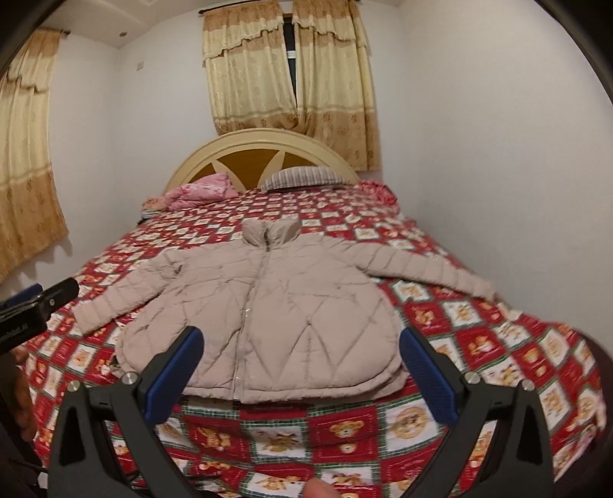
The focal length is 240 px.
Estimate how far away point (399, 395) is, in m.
0.254
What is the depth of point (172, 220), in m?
1.268
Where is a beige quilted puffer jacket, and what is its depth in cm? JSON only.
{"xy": [292, 317], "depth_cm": 34.1}
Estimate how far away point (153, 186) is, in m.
1.862
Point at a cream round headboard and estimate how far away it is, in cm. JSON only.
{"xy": [275, 149], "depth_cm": 176.0}
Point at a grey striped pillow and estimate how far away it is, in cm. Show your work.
Position in the image: (297, 175)
Opposite edges: (266, 179), (338, 174)
Apparent size = sqrt((338 - 266)**2 + (179 - 174)**2) = 72 px
Actual size ~ 50.4 cm
Distance = focal length * actual size / apparent size = 240 * 50.4 / 72 = 168.0 cm
